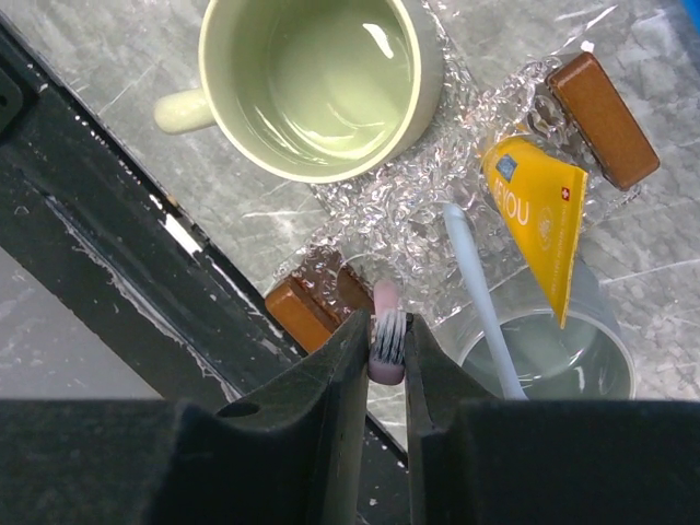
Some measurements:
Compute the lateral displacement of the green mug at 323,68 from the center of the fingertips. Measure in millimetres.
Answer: Left 41 mm
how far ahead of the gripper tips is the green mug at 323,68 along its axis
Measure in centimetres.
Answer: About 17.6 cm
